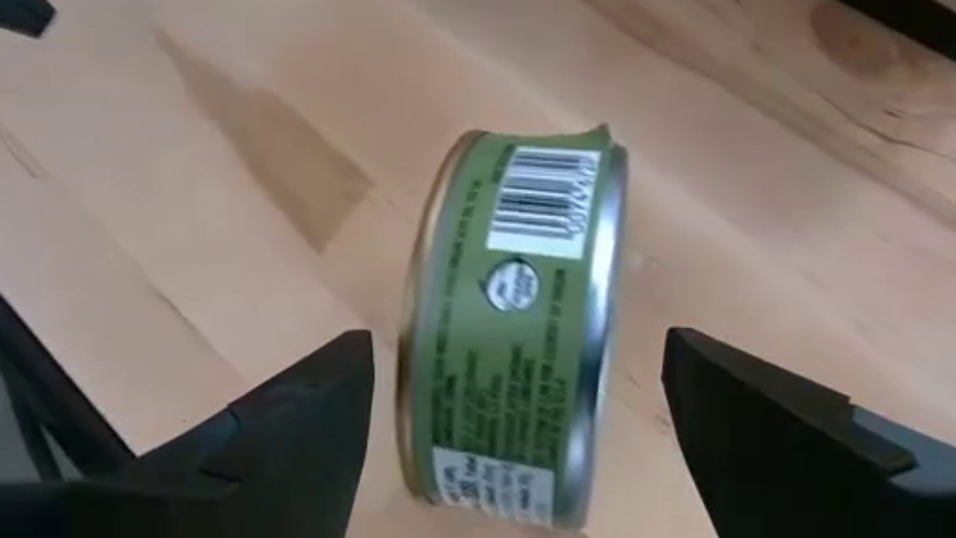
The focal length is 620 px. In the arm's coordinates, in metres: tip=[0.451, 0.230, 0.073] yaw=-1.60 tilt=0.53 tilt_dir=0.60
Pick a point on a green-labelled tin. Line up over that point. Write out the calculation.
Green-labelled tin: pixel (515, 334)
Where the gripper would land: (527, 356)
Gap right in the image ≈ 0.000 m
Gap up in the image ≈ 0.004 m
Image right, in the arm's axes = (cos(yaw), sin(yaw)) = (cos(-1.60), sin(-1.60)) = (-0.029, -1.000)
Image up, in the arm's axes = (-sin(yaw), cos(yaw)) = (1.000, -0.029)
Move = gap right · image right + gap up · image up = 0.000 · (-0.029, -1.000) + 0.004 · (1.000, -0.029) = (0.004, 0.000) m
Target = tip + move = (0.451, 0.230) + (0.004, 0.000) = (0.455, 0.230) m
Distance to move = √(0.004² + 0.000²) = 0.004 m
Lined up before the move (within 0.02 m)? 0.004 < 0.02, so yes
